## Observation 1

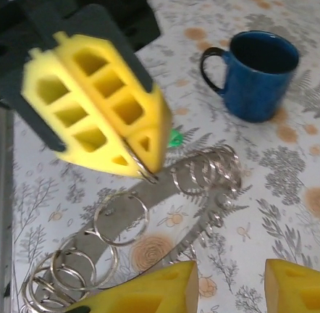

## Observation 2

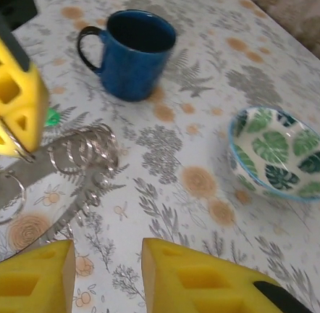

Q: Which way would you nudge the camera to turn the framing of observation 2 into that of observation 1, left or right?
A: left
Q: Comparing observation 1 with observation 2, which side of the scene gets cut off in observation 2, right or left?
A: left
